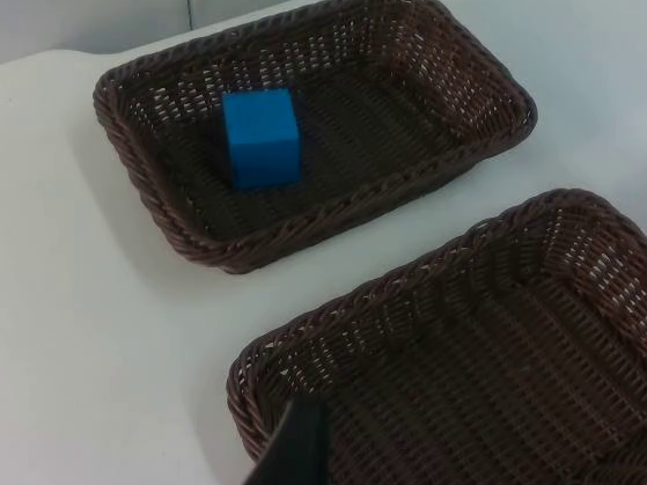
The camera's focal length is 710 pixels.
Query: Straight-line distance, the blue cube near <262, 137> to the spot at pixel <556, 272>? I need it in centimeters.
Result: 23.3 cm
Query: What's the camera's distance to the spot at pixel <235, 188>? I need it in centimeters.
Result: 53.2 cm
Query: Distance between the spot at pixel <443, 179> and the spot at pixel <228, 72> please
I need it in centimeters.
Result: 18.9 cm
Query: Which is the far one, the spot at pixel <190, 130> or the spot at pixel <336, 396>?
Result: the spot at pixel <190, 130>
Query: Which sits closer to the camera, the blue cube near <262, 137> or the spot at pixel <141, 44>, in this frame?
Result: the blue cube near <262, 137>
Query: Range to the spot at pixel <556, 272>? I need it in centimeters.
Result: 51.8 cm
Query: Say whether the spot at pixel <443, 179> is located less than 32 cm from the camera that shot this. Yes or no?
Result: no
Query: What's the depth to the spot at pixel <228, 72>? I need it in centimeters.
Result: 56.1 cm
